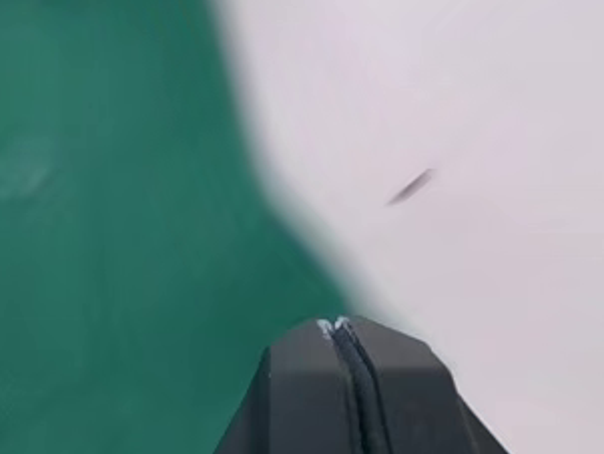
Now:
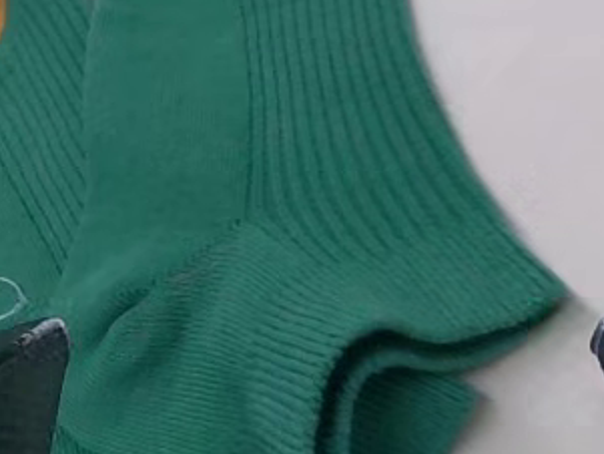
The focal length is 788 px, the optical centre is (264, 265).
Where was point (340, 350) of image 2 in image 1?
moved
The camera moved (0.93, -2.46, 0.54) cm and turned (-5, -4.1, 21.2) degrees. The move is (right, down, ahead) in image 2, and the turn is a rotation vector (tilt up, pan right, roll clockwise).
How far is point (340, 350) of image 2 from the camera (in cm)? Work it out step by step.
Match in image 1: it moved, so can't triangulate
Estimated depth ≈ 12.9 cm
